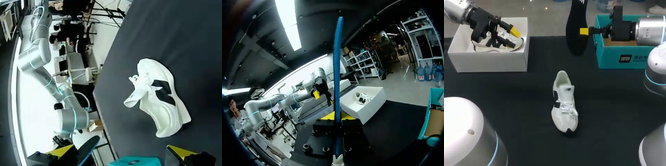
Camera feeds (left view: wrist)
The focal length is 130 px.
Relative to the camera, the surface at 48,48 is deeper than the shoe at 159,98 by 233 mm.
The surface at 82,131 lies at roughly 3115 mm from the camera.
In terms of distance to the camera, between the surface at 171,116 and the surface at 68,64 the larger belongs to the surface at 68,64.
The distance from the camera to the surface at 62,45 is 3805 mm.
The surface at 215,79 sits 246 mm from the camera.
The Euclidean distance from the surface at 48,48 to the shoe at 159,98 measures 570 mm.
The camera depth at the surface at 177,92 is 375 mm.
